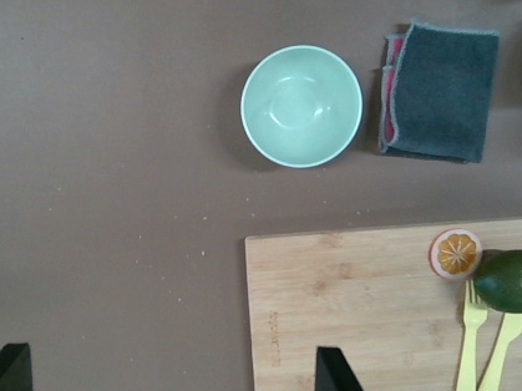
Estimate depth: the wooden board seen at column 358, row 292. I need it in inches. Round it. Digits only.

21

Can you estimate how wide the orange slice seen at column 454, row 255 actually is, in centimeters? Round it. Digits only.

6

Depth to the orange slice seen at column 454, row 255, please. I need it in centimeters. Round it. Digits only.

53

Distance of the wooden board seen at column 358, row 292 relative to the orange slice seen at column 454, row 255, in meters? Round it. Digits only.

0.11

